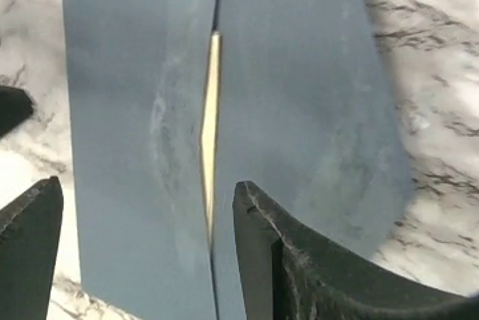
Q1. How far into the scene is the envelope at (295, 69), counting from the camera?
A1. 0.193 m

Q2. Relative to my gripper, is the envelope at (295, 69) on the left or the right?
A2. right

